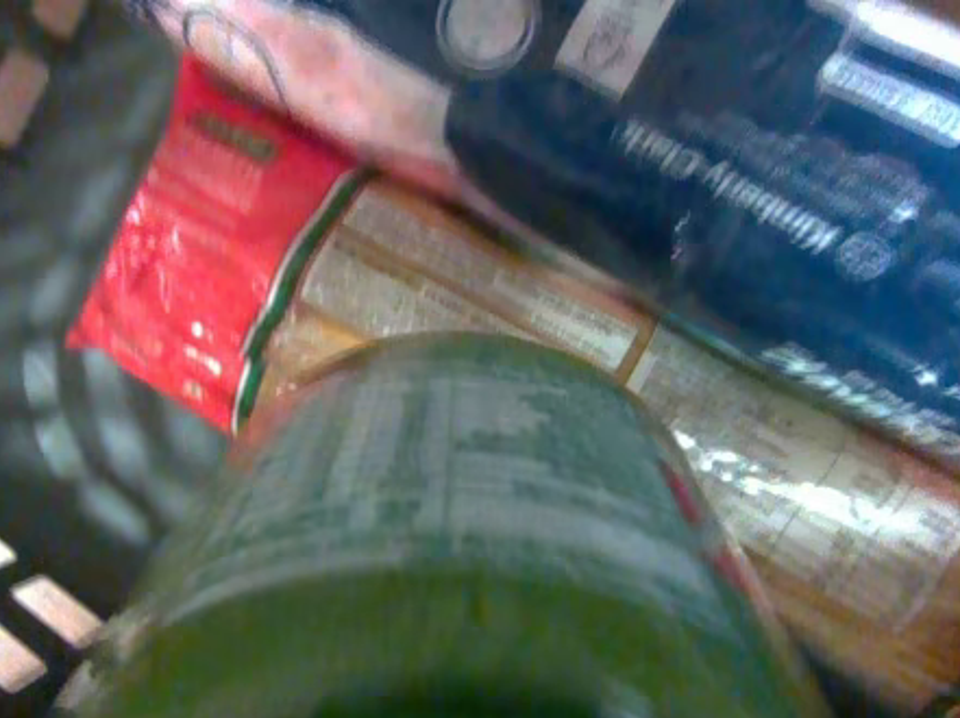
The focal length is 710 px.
**Measure the sideways offset of the package at pixel (860, 192) from the jaws. Reply in plain English.**
2.6 inches right to line up with the package at pixel (860, 192).

**In the wrist camera's image, what's the vertical gap between the package at pixel (860, 192) and the gripper's pointing direction? Tell me briefly.**
About 2.1 inches up.

**How far is the package at pixel (860, 192) in front of your fingers, counting only the gripper's forward direction? Tell me briefly.**
About 1.8 inches, forward only.

